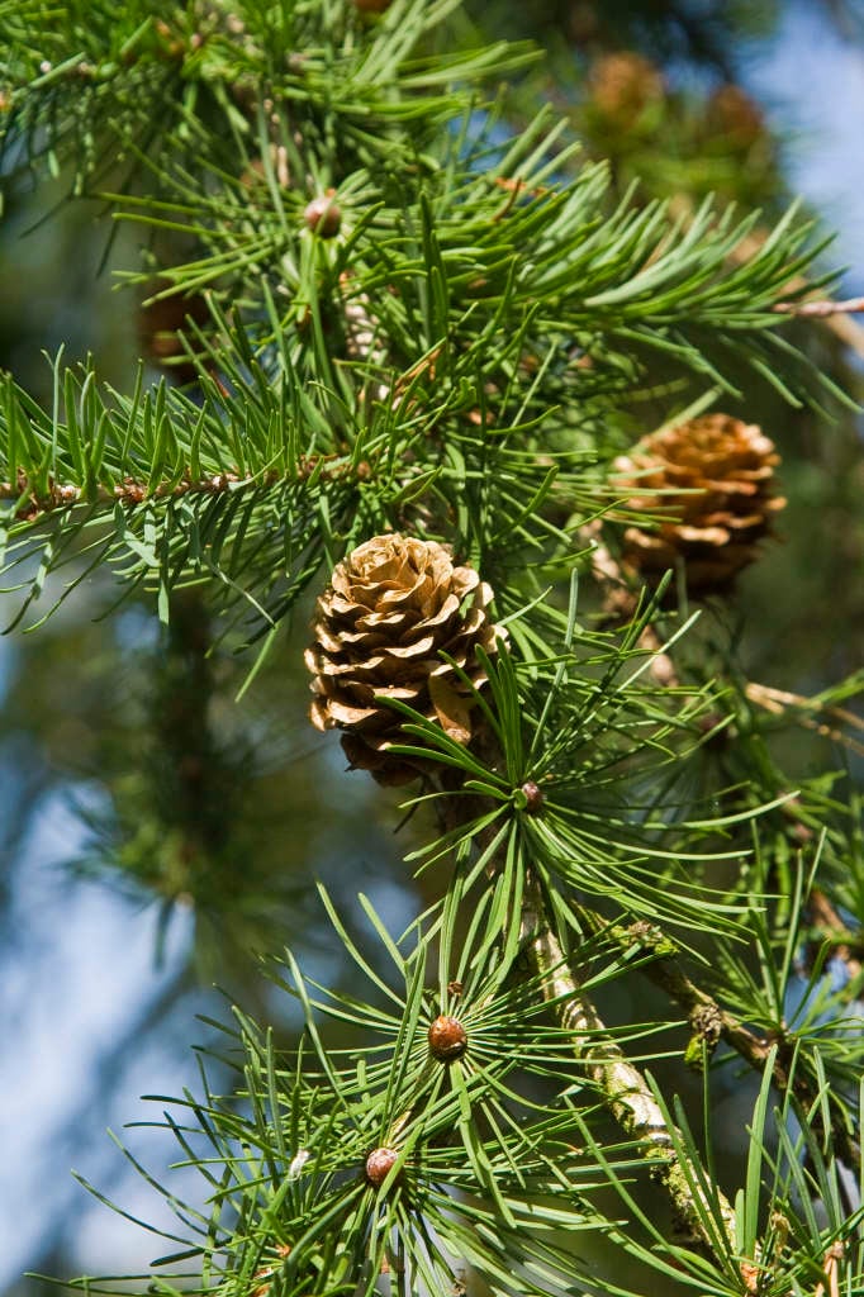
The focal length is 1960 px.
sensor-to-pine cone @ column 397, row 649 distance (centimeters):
26
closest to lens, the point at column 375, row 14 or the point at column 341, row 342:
point at column 341, row 342
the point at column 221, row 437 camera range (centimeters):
26
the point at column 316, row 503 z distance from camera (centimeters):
28
